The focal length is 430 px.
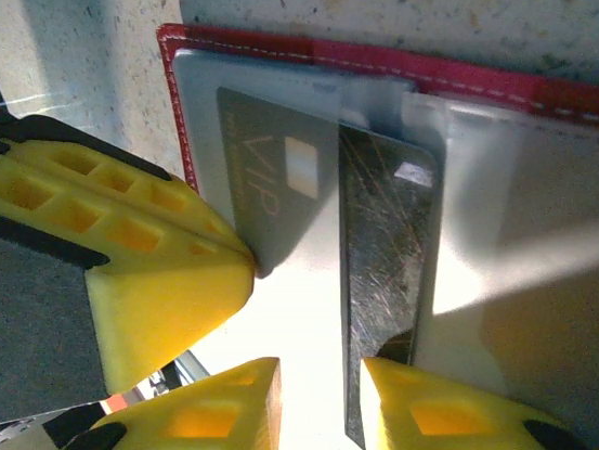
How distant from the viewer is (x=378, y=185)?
7.1 cm

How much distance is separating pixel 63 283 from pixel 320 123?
57mm

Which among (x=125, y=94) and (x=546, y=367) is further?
(x=125, y=94)

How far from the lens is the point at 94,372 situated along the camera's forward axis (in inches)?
3.63

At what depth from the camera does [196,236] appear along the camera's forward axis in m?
0.105

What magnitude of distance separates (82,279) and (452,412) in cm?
7.1

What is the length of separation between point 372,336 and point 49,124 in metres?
0.102

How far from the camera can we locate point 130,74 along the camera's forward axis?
0.157 metres

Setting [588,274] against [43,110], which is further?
[43,110]

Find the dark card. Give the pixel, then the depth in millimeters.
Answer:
(385, 238), 75 millimeters

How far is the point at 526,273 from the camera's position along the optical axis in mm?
60

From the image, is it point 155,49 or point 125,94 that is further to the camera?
point 125,94

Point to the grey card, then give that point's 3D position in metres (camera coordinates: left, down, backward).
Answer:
(265, 205), at (0.008, -0.005, -0.100)

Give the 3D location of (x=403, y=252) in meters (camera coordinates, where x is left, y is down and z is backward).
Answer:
(-0.018, 0.005, -0.073)

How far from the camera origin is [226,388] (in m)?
0.075

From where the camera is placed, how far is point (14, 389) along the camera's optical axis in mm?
93

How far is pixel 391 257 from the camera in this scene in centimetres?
7.6

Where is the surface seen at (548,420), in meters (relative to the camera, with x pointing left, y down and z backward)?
(-0.039, 0.030, -0.064)

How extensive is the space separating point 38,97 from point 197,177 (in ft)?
0.868
